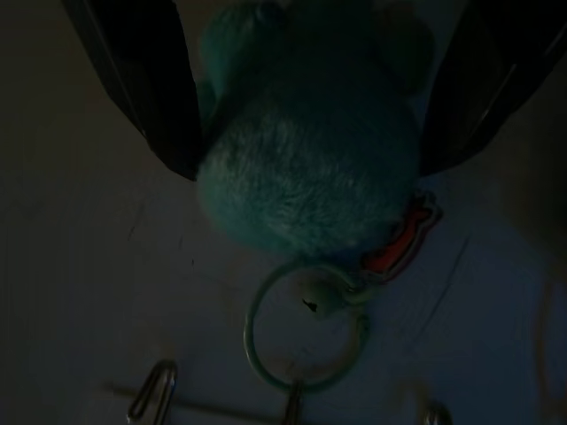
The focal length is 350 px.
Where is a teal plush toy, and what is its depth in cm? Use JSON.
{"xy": [307, 173], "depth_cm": 7.7}
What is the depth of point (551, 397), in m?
0.122
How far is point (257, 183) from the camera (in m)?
0.081
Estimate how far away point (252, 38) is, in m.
0.088
